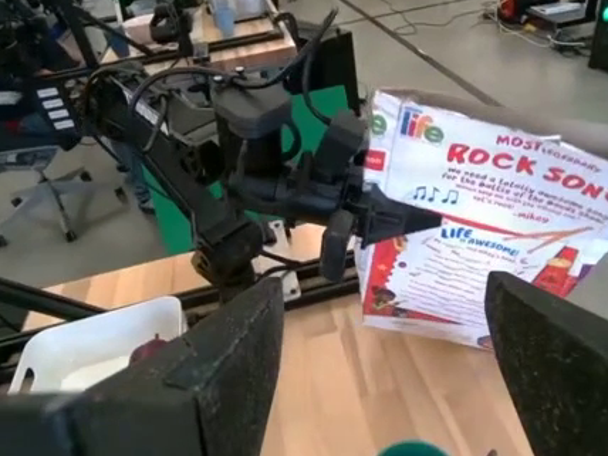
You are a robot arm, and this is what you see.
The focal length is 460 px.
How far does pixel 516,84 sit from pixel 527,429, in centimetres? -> It's about 366 centimetres.
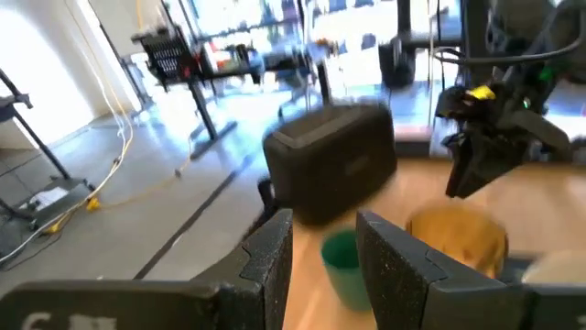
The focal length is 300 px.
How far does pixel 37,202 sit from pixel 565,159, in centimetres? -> It's about 350 centimetres.
